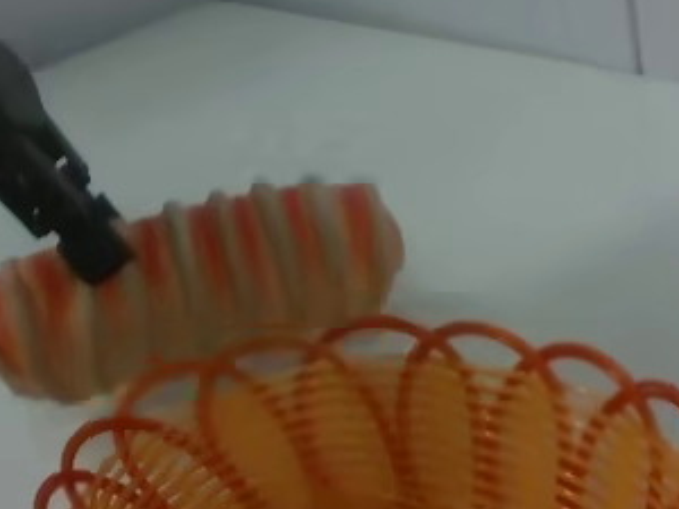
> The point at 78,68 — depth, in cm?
93.1cm.
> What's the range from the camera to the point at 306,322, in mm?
470mm.
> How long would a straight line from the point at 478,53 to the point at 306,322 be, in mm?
332mm.
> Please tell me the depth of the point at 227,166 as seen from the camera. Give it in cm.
69.9cm.
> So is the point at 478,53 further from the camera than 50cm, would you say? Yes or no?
Yes.
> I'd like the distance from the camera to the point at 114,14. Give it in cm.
97.1cm.
